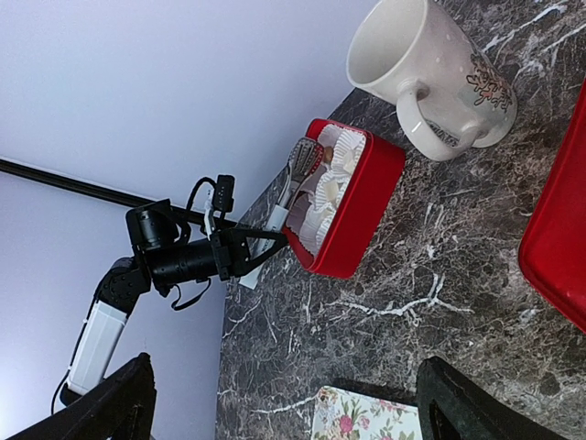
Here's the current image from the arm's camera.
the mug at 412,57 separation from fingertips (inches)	7.3
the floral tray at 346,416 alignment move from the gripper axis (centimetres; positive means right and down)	7.1, 25.3
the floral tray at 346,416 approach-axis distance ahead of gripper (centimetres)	12.2
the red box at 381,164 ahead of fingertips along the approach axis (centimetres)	26.9
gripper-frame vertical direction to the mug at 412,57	up
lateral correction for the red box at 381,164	right
